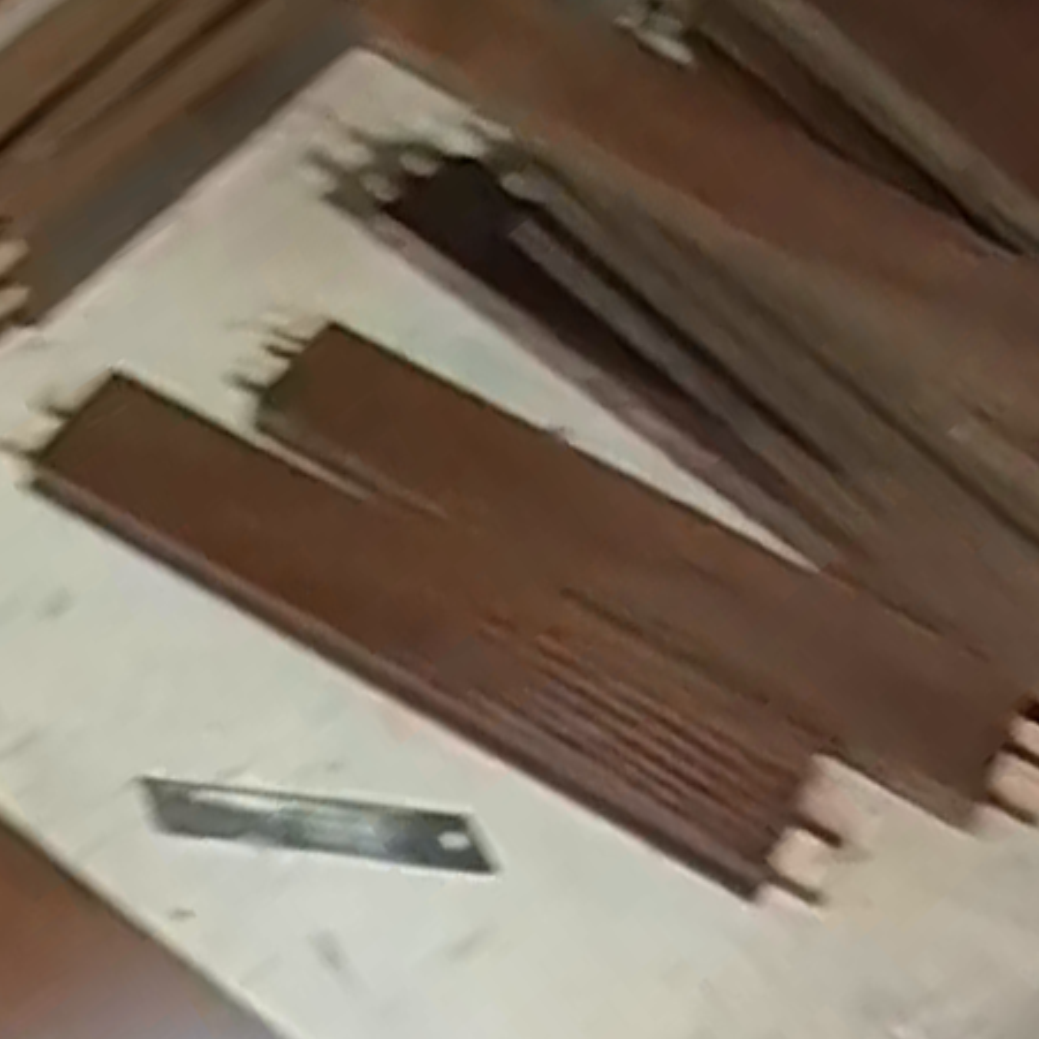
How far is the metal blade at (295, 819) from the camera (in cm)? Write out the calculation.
Endpoints: (143, 801), (484, 846)
Real size ~ 9.8 cm
Apparent size = sqrt((484 - 143)**2 + (846 - 801)**2) = 344 px
Focal length ~ 1730 px
Distance = focal length * real size / apparent size = 1730 * 9.8 / 344 = 49.3 cm
